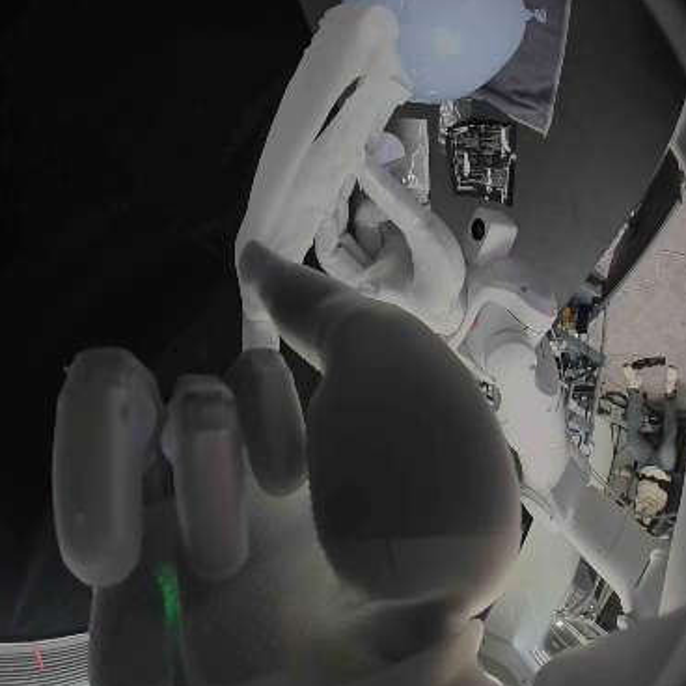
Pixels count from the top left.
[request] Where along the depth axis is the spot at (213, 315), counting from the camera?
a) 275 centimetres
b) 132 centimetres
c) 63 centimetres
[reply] c)
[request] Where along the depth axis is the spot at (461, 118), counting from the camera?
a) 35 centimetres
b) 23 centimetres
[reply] a)
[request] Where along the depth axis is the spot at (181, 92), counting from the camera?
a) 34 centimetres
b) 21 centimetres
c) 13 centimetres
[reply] a)
